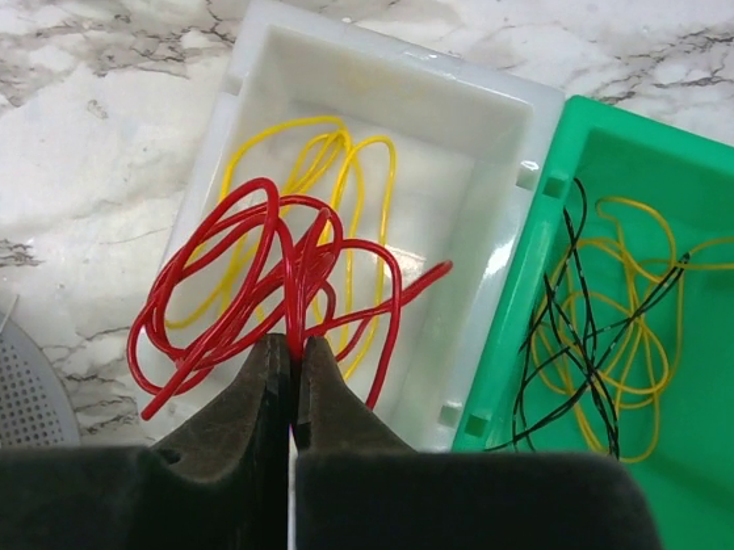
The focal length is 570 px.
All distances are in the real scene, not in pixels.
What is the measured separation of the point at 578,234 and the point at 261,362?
0.193 meters

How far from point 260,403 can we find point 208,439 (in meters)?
0.017

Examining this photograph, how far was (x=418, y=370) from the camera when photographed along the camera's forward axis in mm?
257

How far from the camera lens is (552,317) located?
263 millimetres

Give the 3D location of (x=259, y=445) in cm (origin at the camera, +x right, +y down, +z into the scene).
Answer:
(-1.5, 2.4, 8.0)

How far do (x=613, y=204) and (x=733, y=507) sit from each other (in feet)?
0.438

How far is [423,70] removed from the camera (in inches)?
8.18

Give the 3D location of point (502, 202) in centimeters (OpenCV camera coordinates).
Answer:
(4.8, -2.6, 21.0)

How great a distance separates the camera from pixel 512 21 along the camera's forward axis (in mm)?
290

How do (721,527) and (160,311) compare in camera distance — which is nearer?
(160,311)

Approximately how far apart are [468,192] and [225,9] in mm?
153

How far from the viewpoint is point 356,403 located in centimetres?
9.7

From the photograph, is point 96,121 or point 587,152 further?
point 96,121

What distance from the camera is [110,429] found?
275 mm

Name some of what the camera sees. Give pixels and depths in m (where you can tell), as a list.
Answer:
- green bin [679, 457]: 0.260 m
- white bin [475, 116]: 0.229 m
- red cables [265, 280]

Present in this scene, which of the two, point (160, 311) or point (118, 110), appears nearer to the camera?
point (160, 311)

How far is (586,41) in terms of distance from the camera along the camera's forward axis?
0.292 metres

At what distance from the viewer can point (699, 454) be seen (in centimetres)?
24.9
